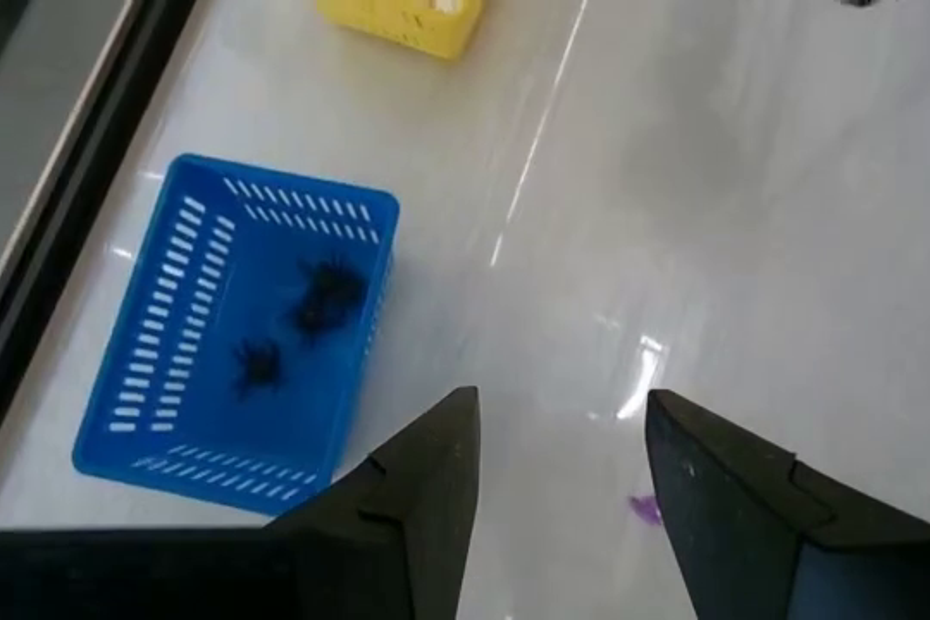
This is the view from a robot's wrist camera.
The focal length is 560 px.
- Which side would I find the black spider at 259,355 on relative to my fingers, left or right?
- To grasp the black spider at 259,355, the jaws have to slide left.
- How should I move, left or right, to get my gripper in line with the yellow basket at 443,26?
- To reach the yellow basket, the hand has to go left.
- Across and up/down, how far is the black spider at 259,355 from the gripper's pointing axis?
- The sideways and vertical offset from the gripper's axis to the black spider at 259,355 is 150 mm left and 69 mm down.
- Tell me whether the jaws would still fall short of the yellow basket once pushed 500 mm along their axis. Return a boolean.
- false
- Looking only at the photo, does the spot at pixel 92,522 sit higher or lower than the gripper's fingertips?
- The spot at pixel 92,522 is lower in the photo.
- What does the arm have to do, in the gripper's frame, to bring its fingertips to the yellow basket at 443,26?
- The TCP reaches the yellow basket at 443,26 after a tool-frame translation of 49 mm left, 100 mm up and 238 mm forward.
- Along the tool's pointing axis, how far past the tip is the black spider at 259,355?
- The black spider at 259,355 lies ahead of the gripper tips, along the gripper axis, by 180 mm.
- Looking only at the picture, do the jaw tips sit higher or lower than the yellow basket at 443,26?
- The jaw tips are lower in the picture.
